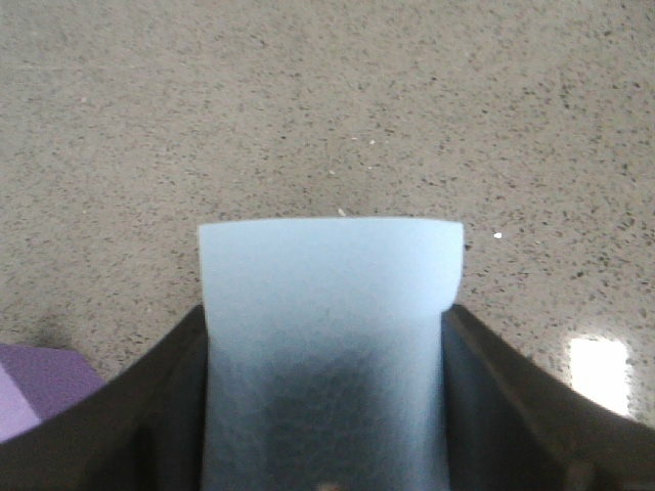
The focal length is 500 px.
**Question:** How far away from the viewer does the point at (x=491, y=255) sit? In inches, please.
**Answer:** 9.5 inches from the camera.

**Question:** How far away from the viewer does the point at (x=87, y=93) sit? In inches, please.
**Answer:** 12.9 inches from the camera.

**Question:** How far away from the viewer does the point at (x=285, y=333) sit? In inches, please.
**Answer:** 3.7 inches from the camera.

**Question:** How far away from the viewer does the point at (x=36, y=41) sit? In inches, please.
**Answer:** 14.0 inches from the camera.

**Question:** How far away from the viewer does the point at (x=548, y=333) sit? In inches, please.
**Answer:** 8.9 inches from the camera.

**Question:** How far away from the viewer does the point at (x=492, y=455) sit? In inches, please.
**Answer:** 3.3 inches from the camera.

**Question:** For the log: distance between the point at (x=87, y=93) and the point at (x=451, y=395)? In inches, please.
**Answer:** Looks like 12.4 inches.

